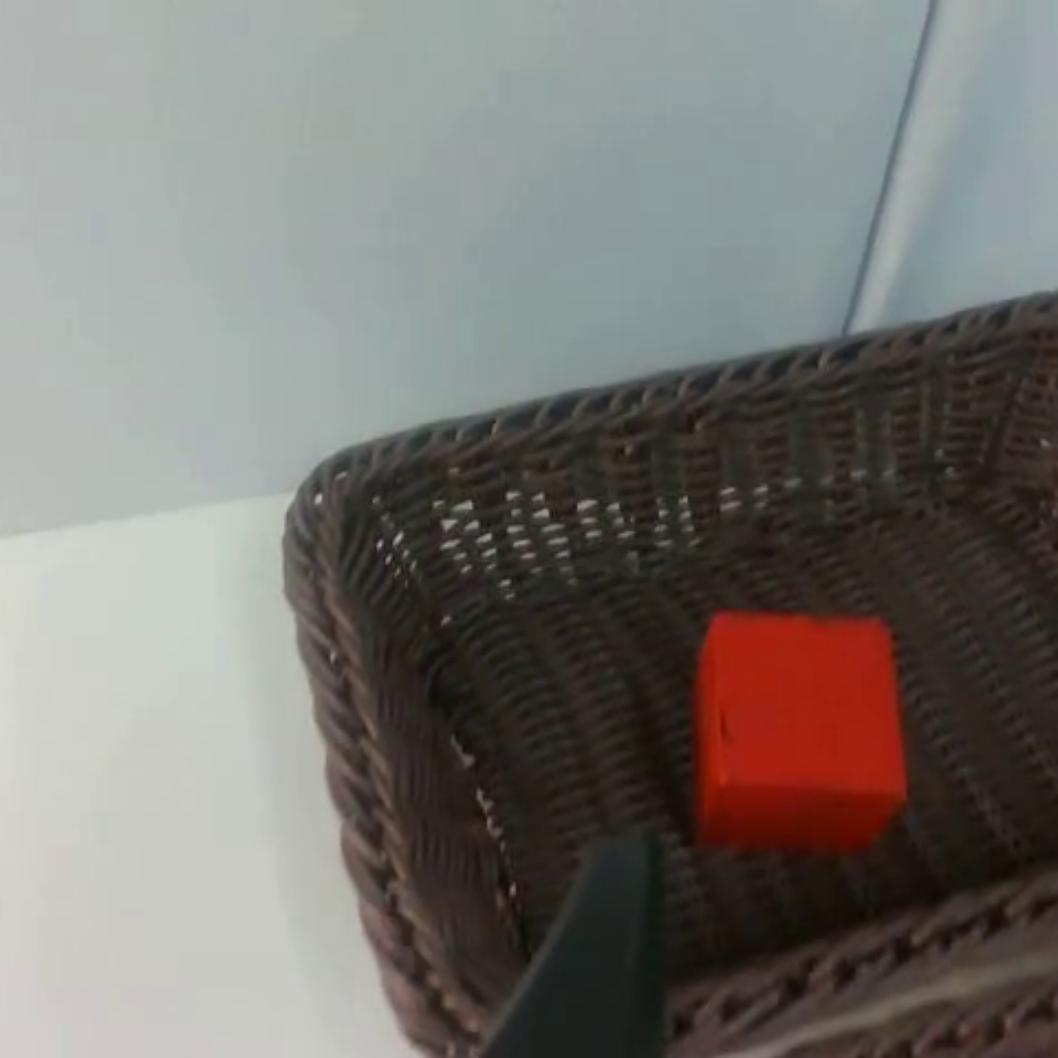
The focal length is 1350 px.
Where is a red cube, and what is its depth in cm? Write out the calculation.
Pixel: (799, 735)
Endpoints: (800, 616), (800, 849)
Size in pixels = 849 − 616 = 233 px
True size ≈ 6.2 cm
Distance from the camera = focal length × true size ÷ size in pixels = 1350 × 6.2 ÷ 233 = 35.9 cm
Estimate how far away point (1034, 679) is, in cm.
42.0
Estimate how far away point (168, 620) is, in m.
0.438
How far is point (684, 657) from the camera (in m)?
0.420
